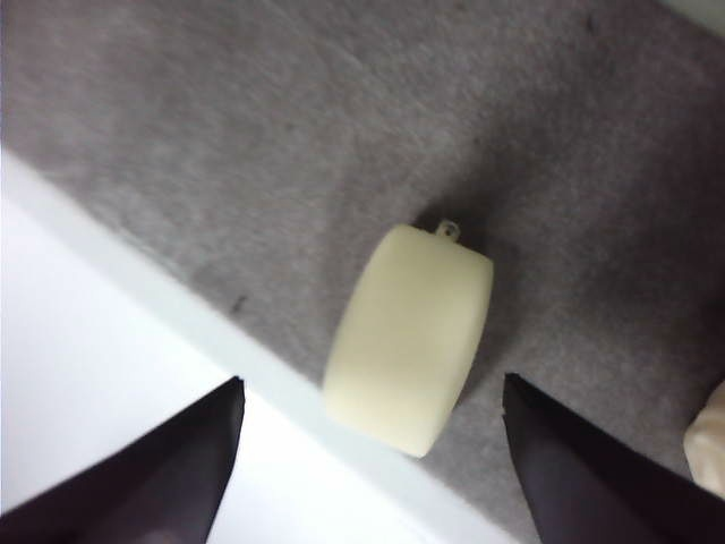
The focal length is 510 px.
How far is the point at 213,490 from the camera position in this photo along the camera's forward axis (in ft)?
0.342

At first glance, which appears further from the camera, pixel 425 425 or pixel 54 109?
pixel 54 109

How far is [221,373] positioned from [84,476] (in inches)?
4.40

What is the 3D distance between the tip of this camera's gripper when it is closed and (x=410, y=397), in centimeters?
1.0

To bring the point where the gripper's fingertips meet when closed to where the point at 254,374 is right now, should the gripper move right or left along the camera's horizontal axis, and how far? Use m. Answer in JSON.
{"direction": "left", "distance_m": 0.044}

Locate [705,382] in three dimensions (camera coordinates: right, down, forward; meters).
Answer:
(0.096, 0.032, 0.147)

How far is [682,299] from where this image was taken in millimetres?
145

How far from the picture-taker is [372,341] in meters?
0.128

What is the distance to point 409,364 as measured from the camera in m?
0.125

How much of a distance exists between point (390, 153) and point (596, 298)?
76 mm

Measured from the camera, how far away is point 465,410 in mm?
168

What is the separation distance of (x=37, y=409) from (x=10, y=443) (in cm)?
2.7

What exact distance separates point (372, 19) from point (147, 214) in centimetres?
10.4

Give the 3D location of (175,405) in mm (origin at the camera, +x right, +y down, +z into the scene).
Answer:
(-76, 52, 199)

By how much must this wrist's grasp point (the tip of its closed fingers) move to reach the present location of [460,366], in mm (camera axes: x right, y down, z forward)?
(21, -6, 2)

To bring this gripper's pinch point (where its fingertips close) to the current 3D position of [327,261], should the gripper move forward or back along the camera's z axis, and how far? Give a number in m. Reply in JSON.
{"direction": "forward", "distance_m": 0.048}

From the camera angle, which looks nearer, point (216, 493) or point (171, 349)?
point (216, 493)

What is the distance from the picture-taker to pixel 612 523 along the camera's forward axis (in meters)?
0.075

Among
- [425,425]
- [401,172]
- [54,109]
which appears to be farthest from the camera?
[54,109]

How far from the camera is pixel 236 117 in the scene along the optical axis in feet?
0.562

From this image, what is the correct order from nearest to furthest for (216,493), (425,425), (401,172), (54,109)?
1. (216,493)
2. (425,425)
3. (401,172)
4. (54,109)

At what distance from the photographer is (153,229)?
18.8 cm

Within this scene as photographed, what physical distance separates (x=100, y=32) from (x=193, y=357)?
120 mm

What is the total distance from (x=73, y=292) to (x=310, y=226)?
0.345 ft

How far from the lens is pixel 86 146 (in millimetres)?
189

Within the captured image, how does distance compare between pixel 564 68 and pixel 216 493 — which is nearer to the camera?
pixel 216 493

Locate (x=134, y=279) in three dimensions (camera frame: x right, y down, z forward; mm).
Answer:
(-90, 3, 194)
